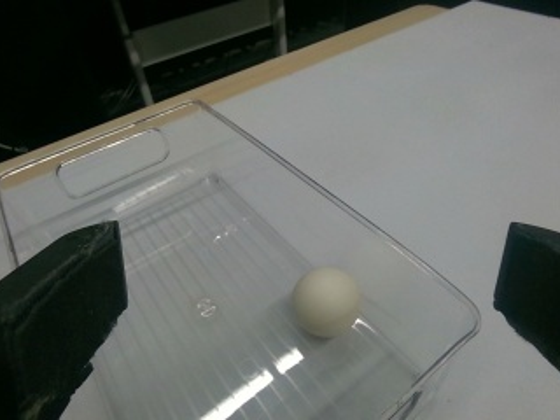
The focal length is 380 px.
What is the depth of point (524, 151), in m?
0.358
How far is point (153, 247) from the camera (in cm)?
30.5
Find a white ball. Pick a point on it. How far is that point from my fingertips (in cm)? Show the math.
Where the fingertips would meet: pixel (308, 235), depth ≈ 11.4 cm
White ball: pixel (326, 296), depth ≈ 22.0 cm
Ahead = object depth − fingertip depth = 22.0 − 11.4 = 10.6 cm
Right of the fingertips ≈ 1.9 cm
Down from the fingertips ≈ 4.3 cm
Straight-line distance = √(ahead² + right² + down²) = √(10.6² + 1.9² + 4.3²) = 11.6 cm
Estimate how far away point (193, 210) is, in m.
0.333
